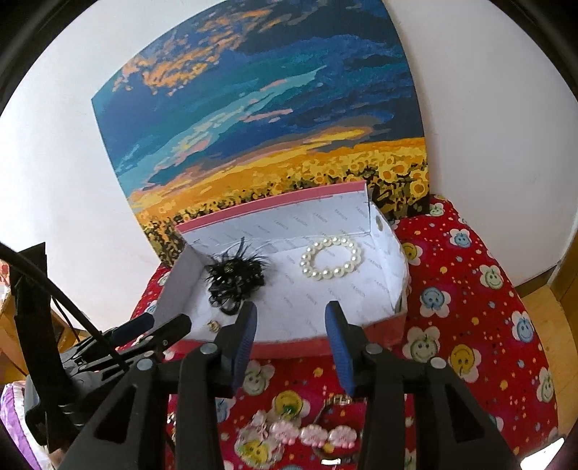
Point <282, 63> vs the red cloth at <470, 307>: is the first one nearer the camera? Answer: No.
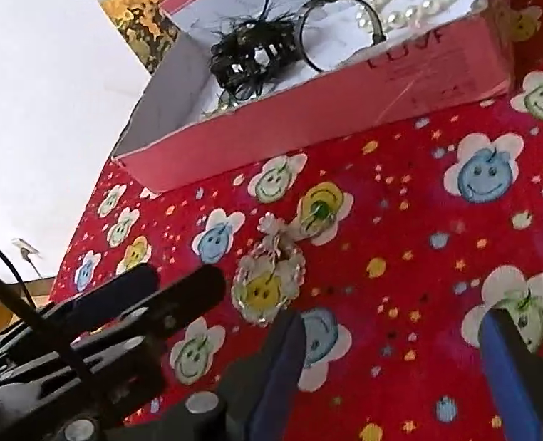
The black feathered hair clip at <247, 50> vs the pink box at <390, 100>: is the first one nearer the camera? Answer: No.
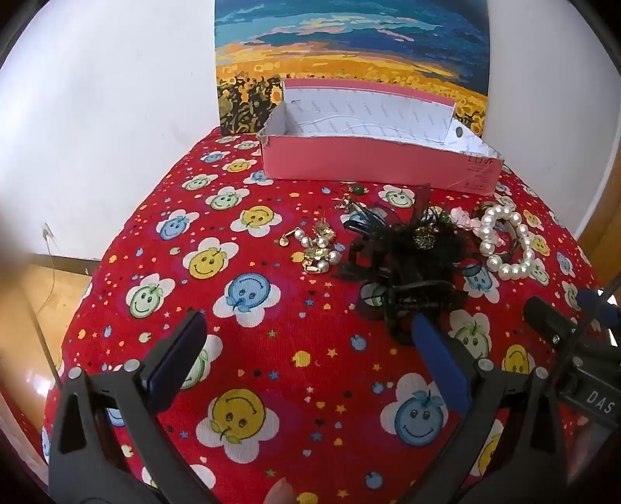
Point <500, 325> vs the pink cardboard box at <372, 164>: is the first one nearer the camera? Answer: Yes.
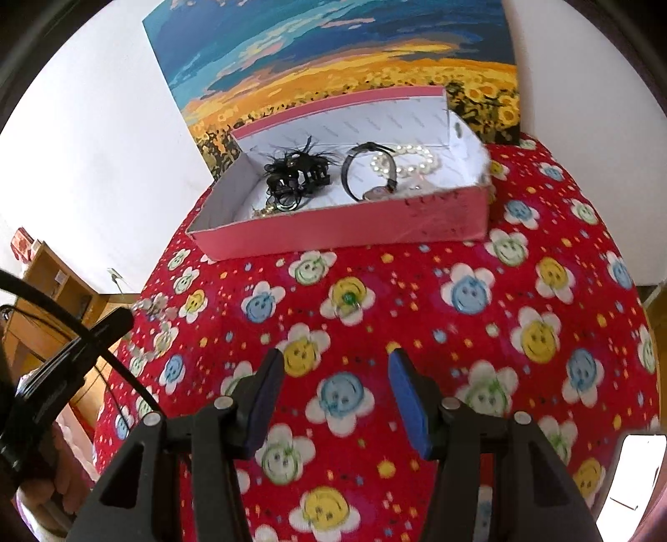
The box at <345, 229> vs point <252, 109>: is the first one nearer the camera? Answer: Yes.
